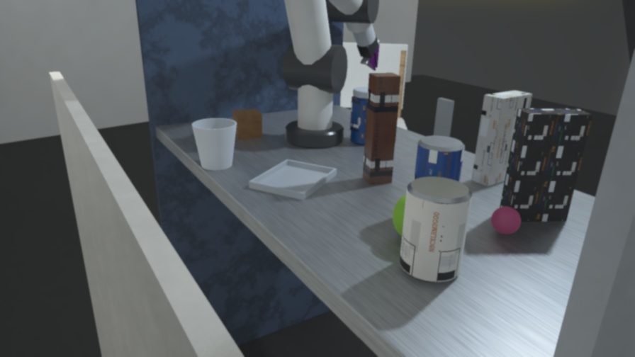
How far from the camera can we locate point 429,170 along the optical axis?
66.4 cm

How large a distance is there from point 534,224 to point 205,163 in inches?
22.68

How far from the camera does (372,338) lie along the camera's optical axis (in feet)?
1.581

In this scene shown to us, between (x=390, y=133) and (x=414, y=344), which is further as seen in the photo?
(x=390, y=133)

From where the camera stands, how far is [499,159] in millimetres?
837

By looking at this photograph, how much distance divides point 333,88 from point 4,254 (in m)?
1.815

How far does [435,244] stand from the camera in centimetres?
53.1

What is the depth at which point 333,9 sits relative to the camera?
47.91 inches

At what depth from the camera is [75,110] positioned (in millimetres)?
707

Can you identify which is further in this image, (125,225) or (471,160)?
(471,160)

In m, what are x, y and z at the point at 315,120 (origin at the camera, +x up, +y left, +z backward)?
(0.128, 0.004, -1.025)

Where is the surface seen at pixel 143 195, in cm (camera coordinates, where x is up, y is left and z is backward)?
(-9.4, 98.7, -264.7)

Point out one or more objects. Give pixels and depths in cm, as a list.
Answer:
- block (248, 123): 106.9 cm
- tray (293, 179): 84.4 cm
- box (380, 127): 80.1 cm
- cup (215, 142): 85.9 cm

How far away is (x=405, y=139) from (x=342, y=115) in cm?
26.8

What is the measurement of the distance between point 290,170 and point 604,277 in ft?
2.202

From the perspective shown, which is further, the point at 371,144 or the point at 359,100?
the point at 359,100

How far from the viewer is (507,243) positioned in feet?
2.130

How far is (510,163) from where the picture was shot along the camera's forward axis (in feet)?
2.311
